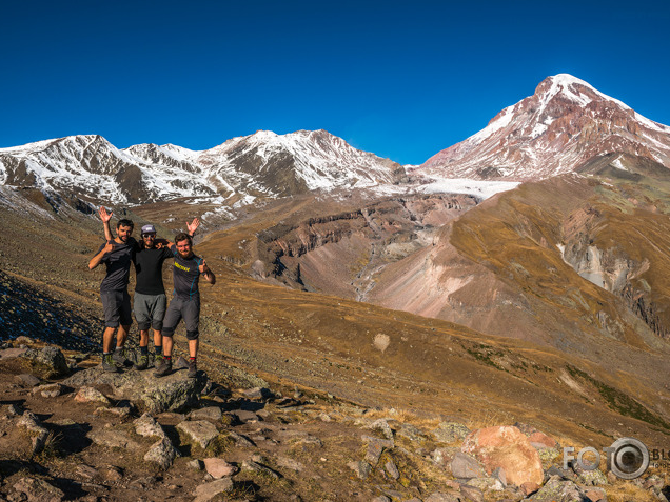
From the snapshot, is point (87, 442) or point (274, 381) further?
point (274, 381)

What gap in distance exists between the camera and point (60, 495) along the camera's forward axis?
20.0 feet

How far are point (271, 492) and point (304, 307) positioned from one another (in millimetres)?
58405

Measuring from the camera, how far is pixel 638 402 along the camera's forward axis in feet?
204

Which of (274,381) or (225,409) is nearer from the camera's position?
(225,409)

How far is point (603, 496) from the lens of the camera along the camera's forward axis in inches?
383

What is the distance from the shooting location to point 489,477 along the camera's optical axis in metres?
10.3

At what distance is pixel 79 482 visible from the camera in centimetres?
666

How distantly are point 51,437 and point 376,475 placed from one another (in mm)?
6552

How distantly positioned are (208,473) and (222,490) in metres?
1.00

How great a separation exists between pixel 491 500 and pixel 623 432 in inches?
2025

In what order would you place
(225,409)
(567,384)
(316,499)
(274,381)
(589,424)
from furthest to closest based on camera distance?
1. (567,384)
2. (589,424)
3. (274,381)
4. (225,409)
5. (316,499)

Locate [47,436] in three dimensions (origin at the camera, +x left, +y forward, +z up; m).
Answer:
(5.02, 7.29, -3.25)

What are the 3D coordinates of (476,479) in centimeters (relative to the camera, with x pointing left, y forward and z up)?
(-346, 1010, -559)

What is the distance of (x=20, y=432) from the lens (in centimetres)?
735

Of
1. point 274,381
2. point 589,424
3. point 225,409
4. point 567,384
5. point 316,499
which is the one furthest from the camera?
point 567,384

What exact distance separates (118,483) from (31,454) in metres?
1.55

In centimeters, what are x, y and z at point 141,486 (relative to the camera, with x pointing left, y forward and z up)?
(323, 696, -396)

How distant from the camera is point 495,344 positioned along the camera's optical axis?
6519 centimetres

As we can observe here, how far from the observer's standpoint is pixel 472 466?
10619 millimetres

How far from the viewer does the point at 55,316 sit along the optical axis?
22.8 m

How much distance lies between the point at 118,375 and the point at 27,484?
15.3ft

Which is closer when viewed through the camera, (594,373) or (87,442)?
(87,442)
